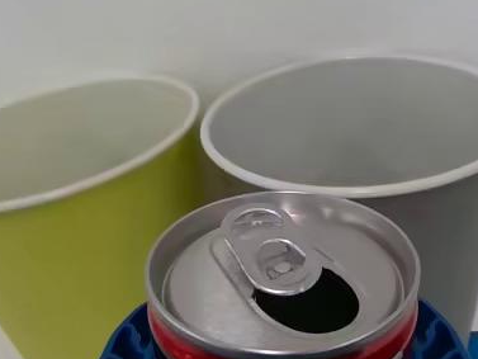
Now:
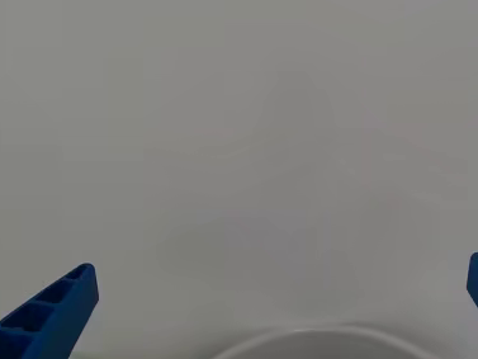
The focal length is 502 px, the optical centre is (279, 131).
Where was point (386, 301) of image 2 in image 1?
[417, 37]
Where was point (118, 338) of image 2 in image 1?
[192, 70]
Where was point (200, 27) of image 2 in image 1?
out of view
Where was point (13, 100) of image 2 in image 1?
out of view
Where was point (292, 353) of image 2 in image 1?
[336, 77]
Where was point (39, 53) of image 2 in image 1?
out of view
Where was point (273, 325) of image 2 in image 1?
[321, 59]
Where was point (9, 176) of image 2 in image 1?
out of view
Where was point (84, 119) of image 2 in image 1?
out of view
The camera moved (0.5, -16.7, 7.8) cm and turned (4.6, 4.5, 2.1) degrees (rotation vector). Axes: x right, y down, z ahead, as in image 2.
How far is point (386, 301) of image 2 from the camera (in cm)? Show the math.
Match in image 1: (417, 37)
Lens distortion: small
Without the rotation = (417, 37) rotated by (-4.6, -4.5, -2.1) degrees = (371, 75)
Shift in y = 75 - 301 = -226 px
Pixels from centre = 75 - 131 = -56 px
Depth = (focal length * move down - pixels from centre * move ahead) / shift = (502 * (-16.7) - (-56) * 7.8) / (-226) = (-8383.4 - (-436.8)) / (-226) = -7946.6 / (-226) = 35.2 cm
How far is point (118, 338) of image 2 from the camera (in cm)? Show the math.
Match in image 1: (192, 70)
Lens distortion: small
Without the rotation = (192, 70) rotated by (-4.6, -4.5, -2.1) degrees = (150, 114)
Shift in y = 114 - 338 = -224 px
Pixels from centre = 114 - 131 = -17 px
Depth = (focal length * move down - pixels from centre * move ahead) / shift = (502 * (-16.7) - (-17) * 7.8) / (-224) = (-8383.4 - (-132.6)) / (-224) = -8250.8 / (-224) = 36.8 cm
